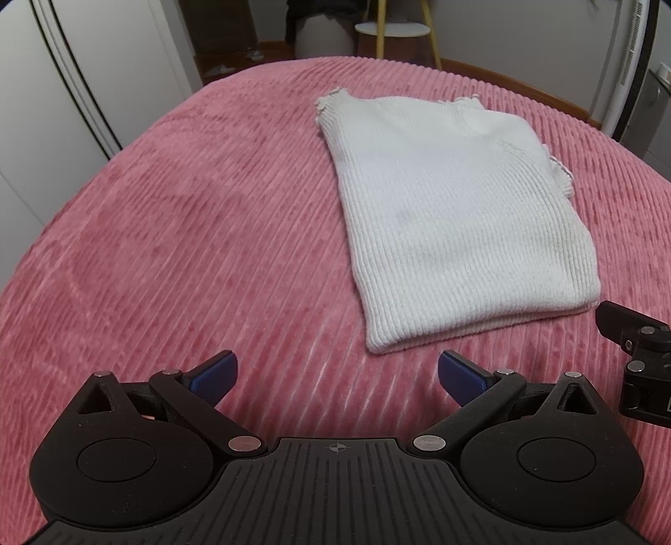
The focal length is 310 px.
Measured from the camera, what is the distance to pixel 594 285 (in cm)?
16.9

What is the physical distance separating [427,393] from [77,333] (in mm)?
328

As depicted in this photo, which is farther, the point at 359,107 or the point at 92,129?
the point at 92,129

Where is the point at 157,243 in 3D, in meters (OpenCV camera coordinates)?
(-0.182, -0.036, 0.282)

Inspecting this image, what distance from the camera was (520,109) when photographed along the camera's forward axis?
1.093 feet

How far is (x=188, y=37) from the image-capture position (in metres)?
2.058

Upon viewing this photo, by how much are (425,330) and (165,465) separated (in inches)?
6.18

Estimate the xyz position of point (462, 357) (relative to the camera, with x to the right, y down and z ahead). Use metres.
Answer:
(0.054, 0.034, 0.124)

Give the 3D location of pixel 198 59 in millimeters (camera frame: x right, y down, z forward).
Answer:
(-1275, -2038, 2177)

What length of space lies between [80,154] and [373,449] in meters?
1.294

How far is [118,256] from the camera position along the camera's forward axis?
0.279 meters

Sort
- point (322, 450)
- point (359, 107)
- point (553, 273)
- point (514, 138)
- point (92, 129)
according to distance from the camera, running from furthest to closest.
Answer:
point (92, 129) > point (359, 107) > point (514, 138) > point (553, 273) > point (322, 450)

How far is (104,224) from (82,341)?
156mm

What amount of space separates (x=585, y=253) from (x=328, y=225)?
21.2cm

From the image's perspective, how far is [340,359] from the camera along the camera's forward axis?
20.9 centimetres

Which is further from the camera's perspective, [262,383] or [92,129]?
[92,129]

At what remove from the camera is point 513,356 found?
19.2 cm

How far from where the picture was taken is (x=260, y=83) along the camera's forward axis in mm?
419

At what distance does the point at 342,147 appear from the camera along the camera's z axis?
10.29 inches

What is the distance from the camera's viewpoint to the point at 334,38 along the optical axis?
4.291 ft

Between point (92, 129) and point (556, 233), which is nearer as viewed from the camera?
point (556, 233)

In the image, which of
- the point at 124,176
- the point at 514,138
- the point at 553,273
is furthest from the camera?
the point at 124,176

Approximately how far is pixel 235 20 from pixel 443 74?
241.8cm
